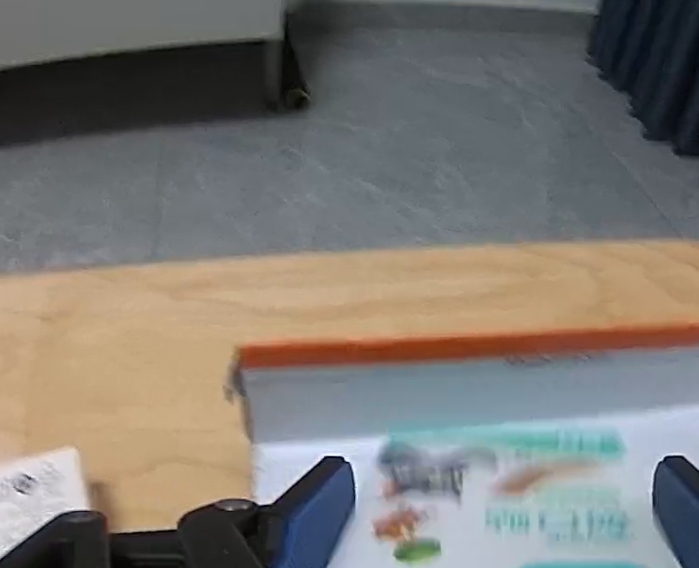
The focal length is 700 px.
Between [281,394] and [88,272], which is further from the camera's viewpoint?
[88,272]

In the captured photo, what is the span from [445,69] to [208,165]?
594 millimetres

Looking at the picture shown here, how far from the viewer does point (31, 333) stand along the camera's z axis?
0.294m

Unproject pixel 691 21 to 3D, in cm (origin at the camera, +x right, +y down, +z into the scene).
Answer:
(59.2, -48.7, 108.7)

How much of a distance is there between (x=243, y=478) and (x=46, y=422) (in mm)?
87

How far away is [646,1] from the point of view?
1.240 metres

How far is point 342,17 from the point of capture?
1529 mm

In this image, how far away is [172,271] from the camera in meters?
0.326

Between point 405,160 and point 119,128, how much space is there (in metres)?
0.515

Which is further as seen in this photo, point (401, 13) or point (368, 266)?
point (401, 13)

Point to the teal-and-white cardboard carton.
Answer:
(504, 534)

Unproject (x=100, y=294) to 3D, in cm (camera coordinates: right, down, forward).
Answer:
(-11.8, 0.4, 31.4)

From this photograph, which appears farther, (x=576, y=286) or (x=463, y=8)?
(x=463, y=8)

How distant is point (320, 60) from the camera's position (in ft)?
4.643

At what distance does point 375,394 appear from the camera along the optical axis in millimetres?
239

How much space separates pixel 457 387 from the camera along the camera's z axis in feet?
0.792

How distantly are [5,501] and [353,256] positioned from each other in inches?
7.75

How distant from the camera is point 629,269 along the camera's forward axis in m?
0.339
